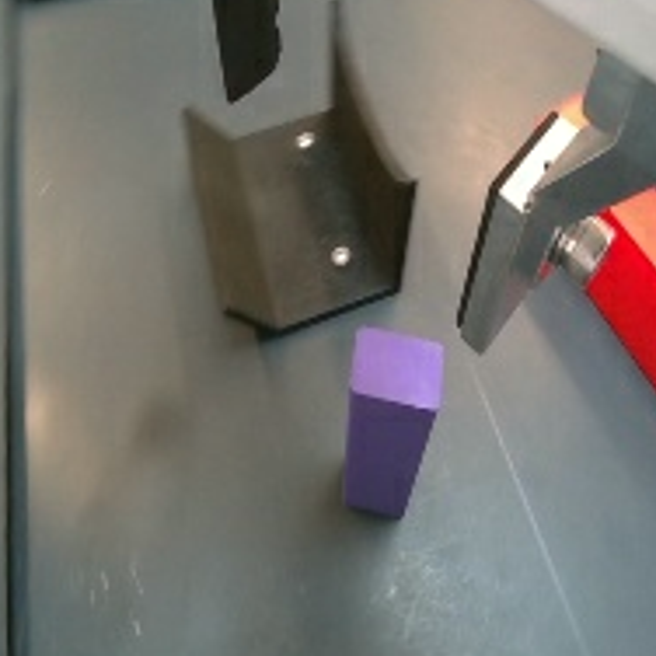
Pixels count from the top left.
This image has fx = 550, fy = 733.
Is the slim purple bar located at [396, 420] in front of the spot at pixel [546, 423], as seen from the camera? Yes.
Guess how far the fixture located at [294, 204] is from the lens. About 34.9 centimeters from the camera.
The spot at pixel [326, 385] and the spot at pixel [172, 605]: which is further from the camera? It would be the spot at pixel [326, 385].
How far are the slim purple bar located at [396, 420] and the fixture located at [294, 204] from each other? About 17.5 centimeters, straight-line.
